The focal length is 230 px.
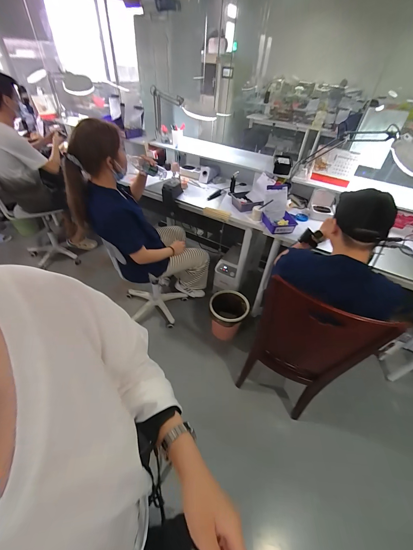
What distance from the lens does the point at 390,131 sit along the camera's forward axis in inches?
46.91

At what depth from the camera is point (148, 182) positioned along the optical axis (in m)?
1.682

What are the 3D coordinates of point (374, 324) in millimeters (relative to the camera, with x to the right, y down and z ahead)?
(534, 157, 732)

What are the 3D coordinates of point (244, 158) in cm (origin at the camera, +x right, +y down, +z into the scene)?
(29.1, -90.3, 178.4)

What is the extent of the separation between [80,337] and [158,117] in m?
2.053

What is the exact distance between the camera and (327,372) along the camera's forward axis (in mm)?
1005

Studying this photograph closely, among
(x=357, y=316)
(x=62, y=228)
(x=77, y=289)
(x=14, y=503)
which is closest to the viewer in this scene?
(x=14, y=503)

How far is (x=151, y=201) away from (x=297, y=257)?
1.196m

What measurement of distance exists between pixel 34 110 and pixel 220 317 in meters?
2.426

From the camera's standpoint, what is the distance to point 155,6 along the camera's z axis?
1.459 metres

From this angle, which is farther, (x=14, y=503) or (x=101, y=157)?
(x=101, y=157)

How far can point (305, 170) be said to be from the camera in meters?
1.495

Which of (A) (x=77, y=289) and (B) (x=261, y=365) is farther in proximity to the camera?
(B) (x=261, y=365)

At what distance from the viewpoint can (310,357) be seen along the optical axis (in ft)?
3.343

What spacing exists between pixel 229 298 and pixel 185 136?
4.387 ft

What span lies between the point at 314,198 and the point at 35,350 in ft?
5.422

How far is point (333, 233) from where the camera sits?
0.828m

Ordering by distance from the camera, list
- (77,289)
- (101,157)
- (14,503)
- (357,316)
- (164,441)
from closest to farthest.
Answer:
(14,503) < (77,289) < (164,441) < (357,316) < (101,157)

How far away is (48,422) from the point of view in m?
0.203

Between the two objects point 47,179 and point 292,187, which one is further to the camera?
point 47,179

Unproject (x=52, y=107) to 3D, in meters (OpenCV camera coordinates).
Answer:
(-1.340, -1.459, 2.009)

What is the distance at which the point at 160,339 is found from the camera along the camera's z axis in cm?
166.2

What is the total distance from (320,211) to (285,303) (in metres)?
0.885
